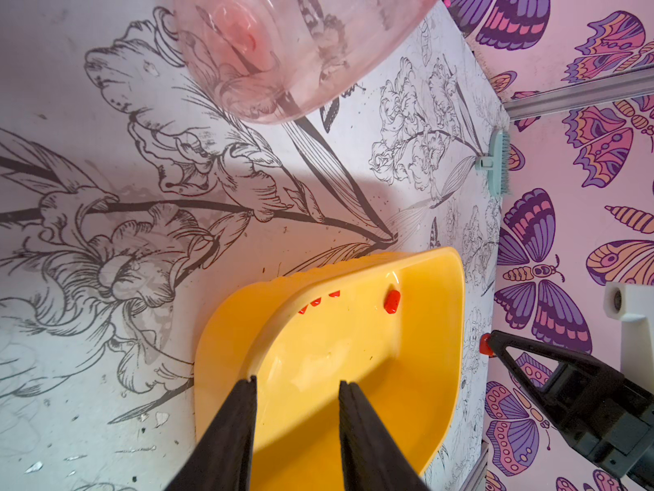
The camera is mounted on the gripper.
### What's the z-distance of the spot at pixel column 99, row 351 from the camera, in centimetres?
Maybe 11.3 centimetres.

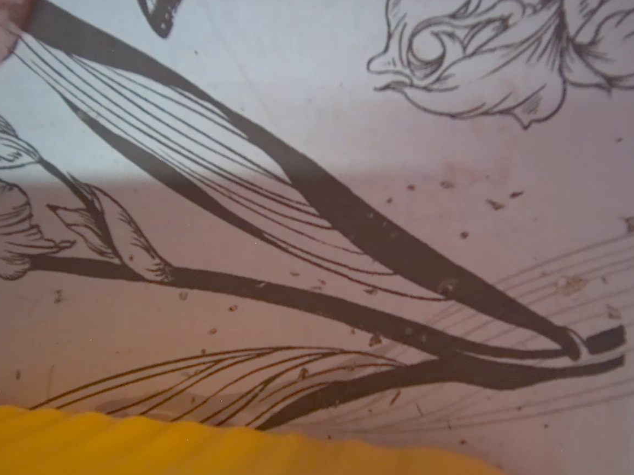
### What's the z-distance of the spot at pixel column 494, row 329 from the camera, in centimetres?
Maybe 8.9 centimetres.

